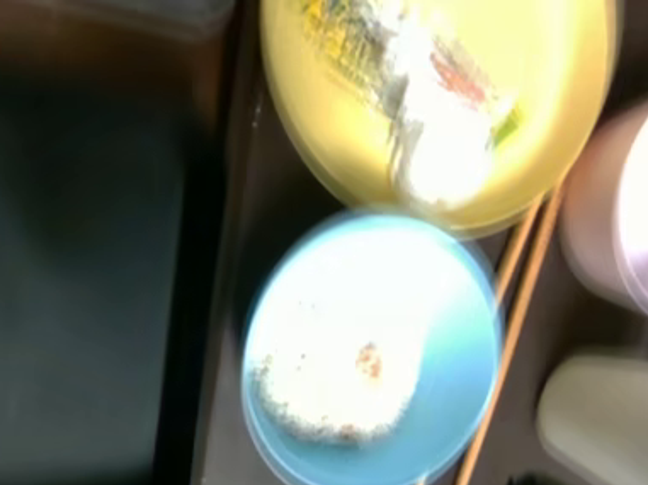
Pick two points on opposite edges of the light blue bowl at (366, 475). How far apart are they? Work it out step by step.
Physical size ≈ 12.3 cm
Edge pixels: (247, 341), (496, 382)
Size in pixels = √((496 − 247)² + (382 − 341)²) = 252 px
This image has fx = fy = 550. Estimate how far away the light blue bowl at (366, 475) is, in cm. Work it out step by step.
Depth = focal length × physical size ÷ size in pixels = 550 × 12.3 ÷ 252 = 26.8 cm
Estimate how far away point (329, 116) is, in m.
0.256
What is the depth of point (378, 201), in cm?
26.8
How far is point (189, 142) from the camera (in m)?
0.243
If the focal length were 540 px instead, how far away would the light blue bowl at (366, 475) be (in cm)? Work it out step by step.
Depth = focal length × physical size ÷ size in pixels = 540 × 12.3 ÷ 252 = 26.4 cm
